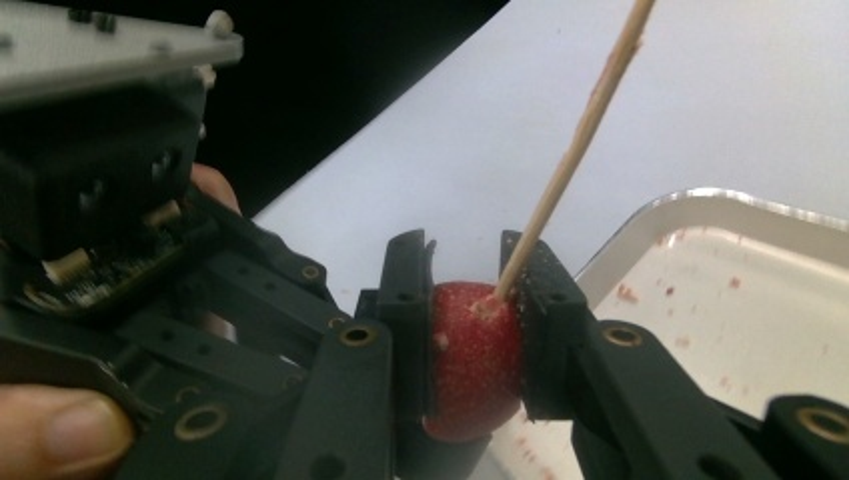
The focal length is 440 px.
Which is closer: the tray near x=719, y=269, the small red fruit near x=475, y=321?

small red fruit

How much does the small red fruit near x=475, y=321 measure along its longest side? Give it in centimetres. Roughly is fine.

3

is the small red fruit near x=475, y=321 over 4 cm wide
Reply YES or NO.

NO

